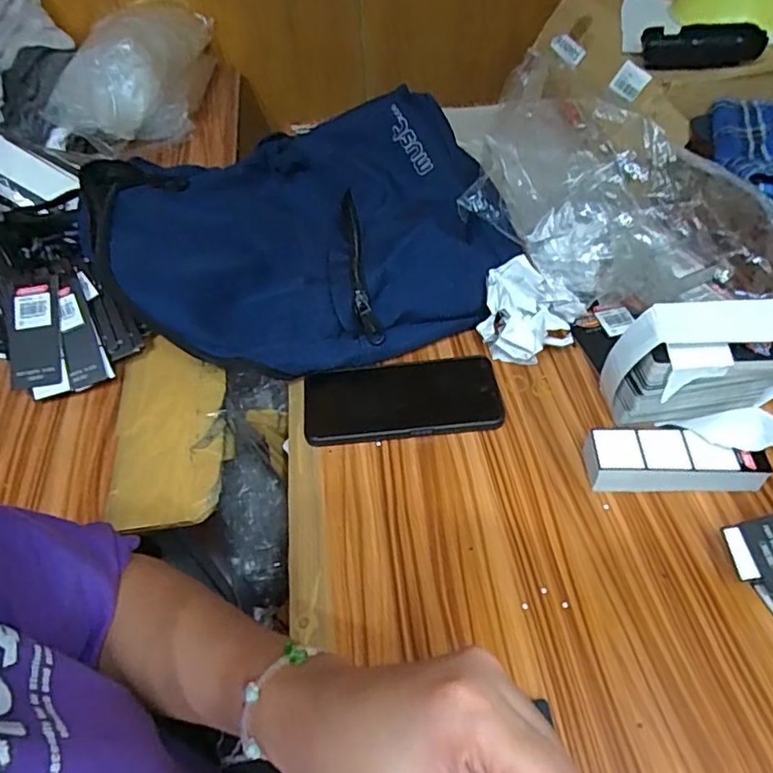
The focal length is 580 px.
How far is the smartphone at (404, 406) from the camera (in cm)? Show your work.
Edge pixels: (304, 413), (500, 391)
Physical span across the view ~ 17.5 cm
Span in pixels = sqrt((500 - 304)**2 + (413 - 391)**2) = 197 px
Depth = focal length * physical span / span in pixels = 580 * 17.5 / 197 = 51.5 cm
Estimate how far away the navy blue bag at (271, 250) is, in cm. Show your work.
Edge pixels: (93, 264), (480, 172)
Physical span across the view ~ 41.5 cm
Span in pixels = sqrt((480 - 93)**2 + (264 - 172)**2) = 398 px
Depth = focal length * physical span / span in pixels = 580 * 41.5 / 398 = 60.5 cm
